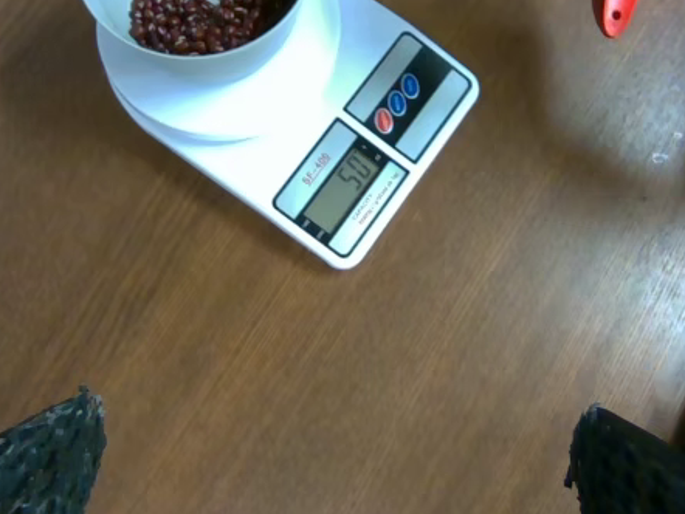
The planar move that aligns the end effector with the white bowl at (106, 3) is 12.4 cm to the left and 7.5 cm up.
The gripper's remaining advance to be level with the white bowl is 21.8 cm.
The forward offset of the scale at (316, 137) from the gripper's fingertips along the gripper's axis is 23.1 cm.
Laterally, the scale lies away from the gripper tips by 1.8 cm to the left.
